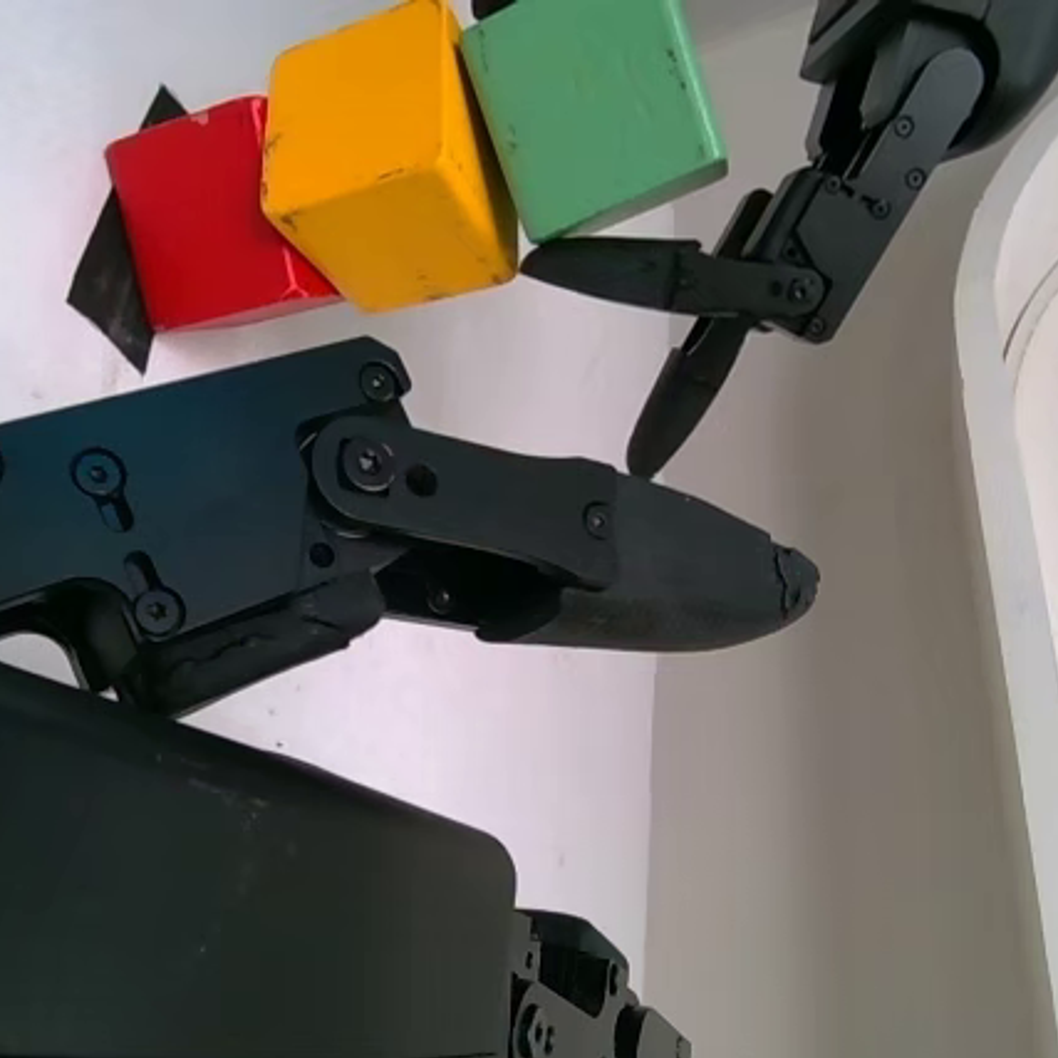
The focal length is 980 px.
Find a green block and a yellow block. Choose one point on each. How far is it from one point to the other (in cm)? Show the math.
Green block: at (593, 92), depth: about 22.8 cm
Yellow block: at (382, 172), depth: about 22.0 cm
Offset in the image plane: about 5.4 cm
Depth offset = 22.8 - 22.0 = 0.8 cm
Straight-line distance = sqrt(offset in the image plane^2 + depth offset^2) = sqrt(5.4^2 + 0.8^2) = 5.5 cm
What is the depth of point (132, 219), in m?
0.256
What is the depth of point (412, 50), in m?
0.225
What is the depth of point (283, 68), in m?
0.240
